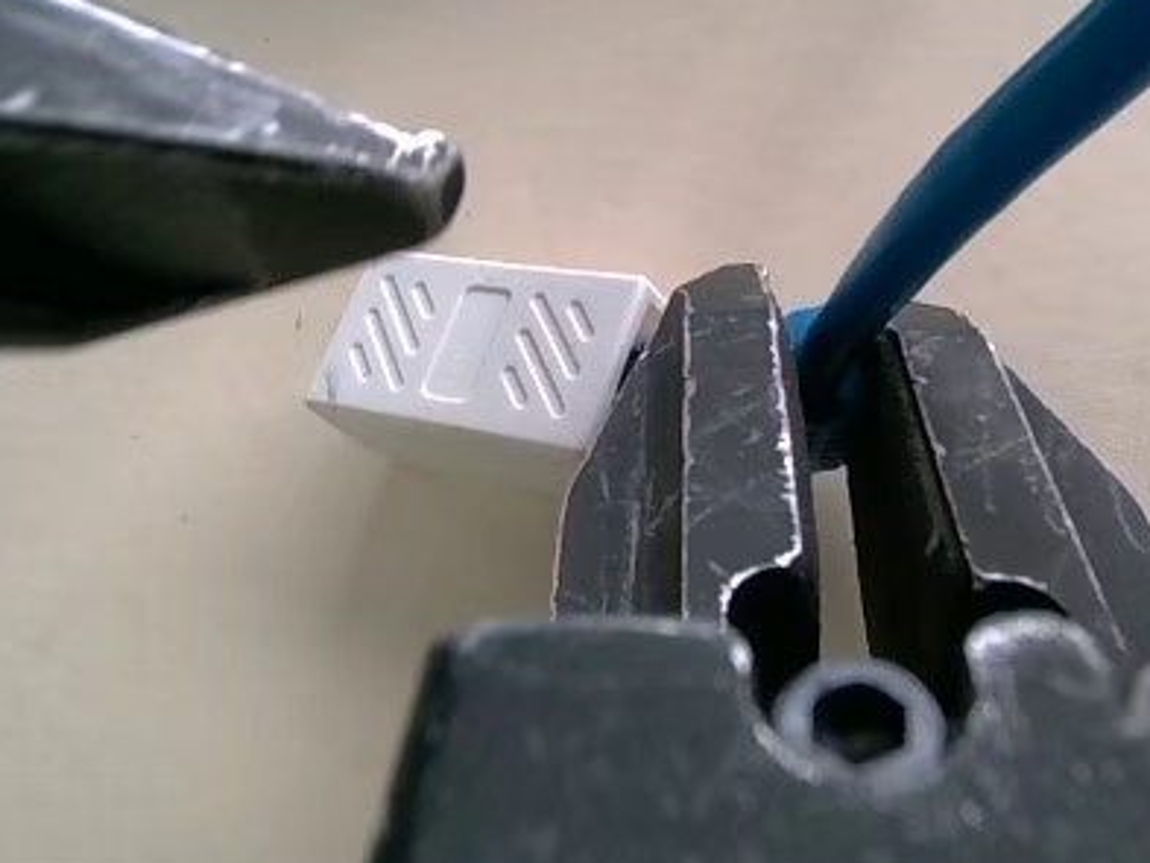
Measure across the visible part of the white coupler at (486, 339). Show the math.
Real size ≈ 2.4 cm
Edges: (461, 466), (502, 265)
Size in the image = √((502 − 461)² + (466 − 265)²) = 205 px
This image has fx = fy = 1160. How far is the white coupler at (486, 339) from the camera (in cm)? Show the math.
Depth = focal length × real size / size in the image = 1160 × 2.4 / 205 = 13.6 cm
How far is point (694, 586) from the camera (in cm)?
6.1
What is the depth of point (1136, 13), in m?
0.063
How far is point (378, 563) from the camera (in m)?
0.145
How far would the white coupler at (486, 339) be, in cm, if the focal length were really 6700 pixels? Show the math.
Depth = focal length × real size / size in the image = 6700 × 2.4 / 205 = 78.4 cm
